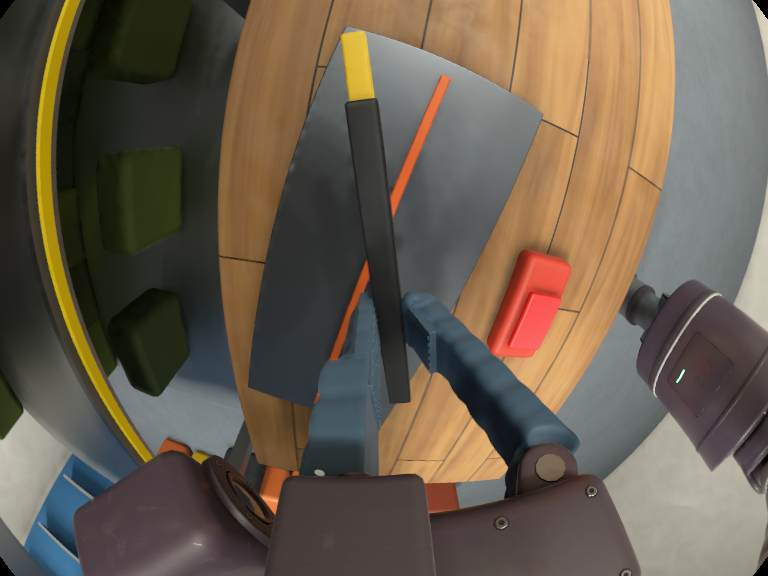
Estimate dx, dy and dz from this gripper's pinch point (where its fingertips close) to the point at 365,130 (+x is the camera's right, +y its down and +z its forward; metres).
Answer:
(-0.005, -0.101, -0.070)

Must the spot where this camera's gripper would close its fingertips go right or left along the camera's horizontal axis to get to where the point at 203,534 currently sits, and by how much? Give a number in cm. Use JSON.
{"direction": "left", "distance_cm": 3.8}

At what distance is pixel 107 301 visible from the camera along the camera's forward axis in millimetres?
834

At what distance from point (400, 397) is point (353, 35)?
253mm

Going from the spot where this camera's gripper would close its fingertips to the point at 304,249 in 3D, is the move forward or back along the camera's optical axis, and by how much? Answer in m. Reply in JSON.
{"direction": "forward", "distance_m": 0.084}

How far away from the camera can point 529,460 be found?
0.074m

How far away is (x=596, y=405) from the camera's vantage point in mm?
1705

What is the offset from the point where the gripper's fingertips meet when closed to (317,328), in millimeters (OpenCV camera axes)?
(-75, 31, 128)

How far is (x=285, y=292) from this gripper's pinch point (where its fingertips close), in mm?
152

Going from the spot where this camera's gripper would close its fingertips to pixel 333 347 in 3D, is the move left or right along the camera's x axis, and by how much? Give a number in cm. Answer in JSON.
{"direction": "left", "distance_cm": 5.8}

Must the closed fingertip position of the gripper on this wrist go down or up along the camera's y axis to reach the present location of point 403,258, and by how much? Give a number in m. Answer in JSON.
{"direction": "up", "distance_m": 0.049}

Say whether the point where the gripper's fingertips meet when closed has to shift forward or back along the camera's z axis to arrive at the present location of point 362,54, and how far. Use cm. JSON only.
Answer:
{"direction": "back", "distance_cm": 8.6}

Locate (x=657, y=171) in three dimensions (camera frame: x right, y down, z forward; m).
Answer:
(0.401, -0.171, 0.248)

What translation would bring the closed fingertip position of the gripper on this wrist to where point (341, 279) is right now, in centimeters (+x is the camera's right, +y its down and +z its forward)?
(-4.2, -2.7, 10.0)

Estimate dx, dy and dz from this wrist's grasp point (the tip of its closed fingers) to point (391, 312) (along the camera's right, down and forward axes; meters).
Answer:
(0.009, -0.002, -0.021)

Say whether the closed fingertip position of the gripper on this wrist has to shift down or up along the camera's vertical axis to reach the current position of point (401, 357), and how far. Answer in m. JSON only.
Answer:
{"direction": "down", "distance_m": 0.032}

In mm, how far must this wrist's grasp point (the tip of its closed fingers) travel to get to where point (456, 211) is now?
141

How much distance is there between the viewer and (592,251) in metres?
0.305
